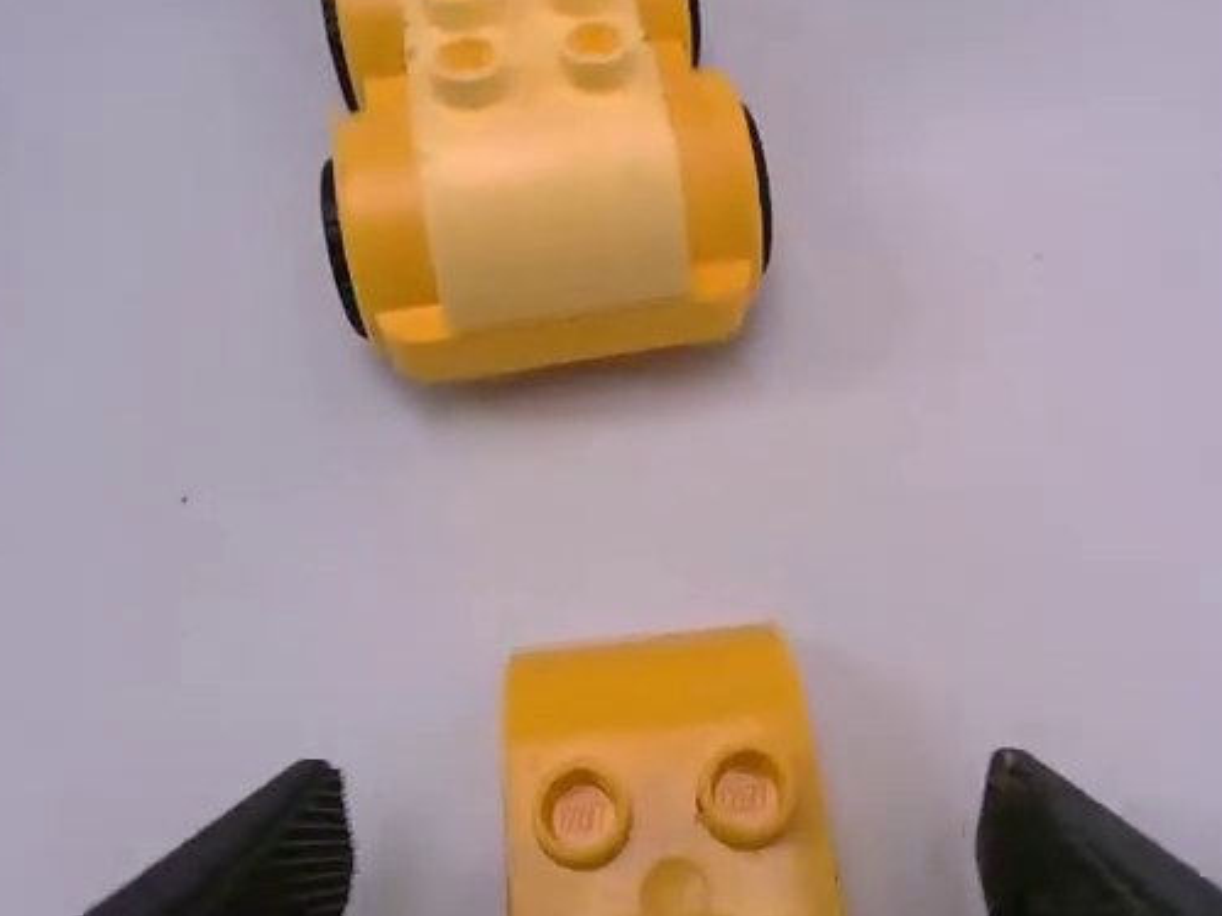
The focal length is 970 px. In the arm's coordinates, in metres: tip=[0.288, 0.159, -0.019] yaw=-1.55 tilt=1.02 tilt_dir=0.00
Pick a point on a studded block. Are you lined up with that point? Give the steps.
Studded block: at (677, 826)
Spot straight below the gripper: (661, 809)
Offset right in the picture ≈ 0.002 m
Offset up in the picture ≈ -0.003 m
Picture right, in the arm's axes = (cos(yaw), sin(yaw)) = (cos(-1.55), sin(-1.55)) = (0.021, -1.000)
Picture up, in the arm's axes = (-sin(yaw), cos(yaw)) = (1.000, 0.021)
Move = offset right × picture right + offset up × picture up = 0.002 × (0.021, -1.000) + (-0.003) × (1.000, 0.021) = (-0.003, -0.002) m
New position = tip + move = (0.288, 0.159) + (-0.003, -0.002) = (0.285, 0.157) m
Distance to move = √((-0.003)² + (-0.002)²) = 0.004 m
Lined up (within 0.02 m)? 0.004 < 0.02, so yes
